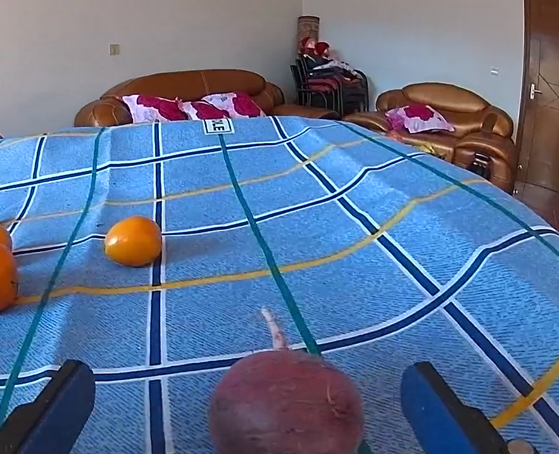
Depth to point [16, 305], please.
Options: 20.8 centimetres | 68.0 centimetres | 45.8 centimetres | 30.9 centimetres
20.8 centimetres
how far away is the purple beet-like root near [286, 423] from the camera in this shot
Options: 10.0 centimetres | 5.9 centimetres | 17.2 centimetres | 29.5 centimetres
10.0 centimetres
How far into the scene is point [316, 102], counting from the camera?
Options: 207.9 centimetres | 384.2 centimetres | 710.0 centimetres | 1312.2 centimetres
384.2 centimetres
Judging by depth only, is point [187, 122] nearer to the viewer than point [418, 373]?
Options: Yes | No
No
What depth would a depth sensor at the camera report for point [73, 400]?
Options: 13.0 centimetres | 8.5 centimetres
8.5 centimetres
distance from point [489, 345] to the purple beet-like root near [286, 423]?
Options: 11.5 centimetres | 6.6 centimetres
11.5 centimetres
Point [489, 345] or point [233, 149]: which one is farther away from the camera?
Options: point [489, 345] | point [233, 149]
point [233, 149]
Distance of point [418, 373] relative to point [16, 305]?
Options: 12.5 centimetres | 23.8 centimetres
23.8 centimetres
